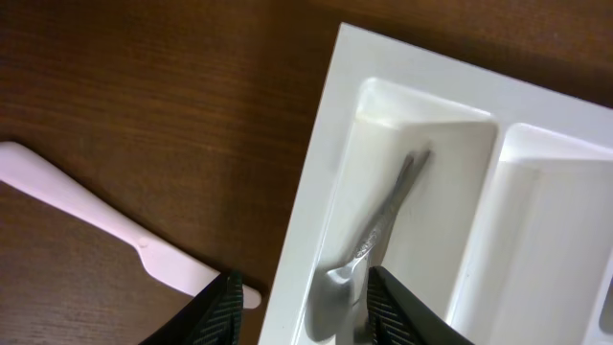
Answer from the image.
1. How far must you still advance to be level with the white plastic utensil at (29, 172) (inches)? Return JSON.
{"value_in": 3.4}
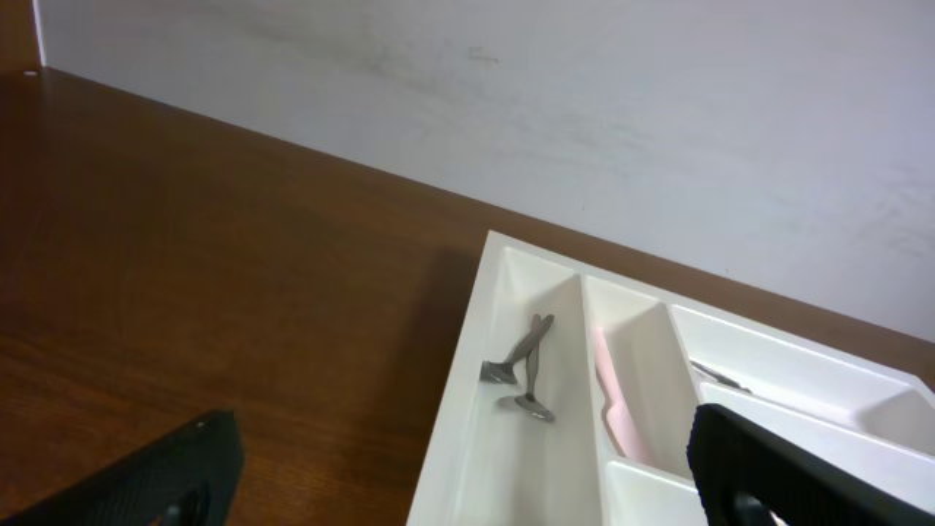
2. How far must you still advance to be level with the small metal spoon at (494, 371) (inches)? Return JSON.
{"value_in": 8.4}
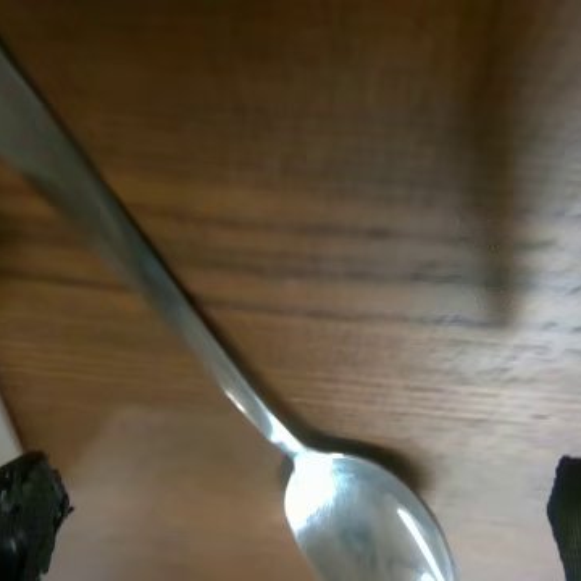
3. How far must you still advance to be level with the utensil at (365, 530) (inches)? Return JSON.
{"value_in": 1.4}
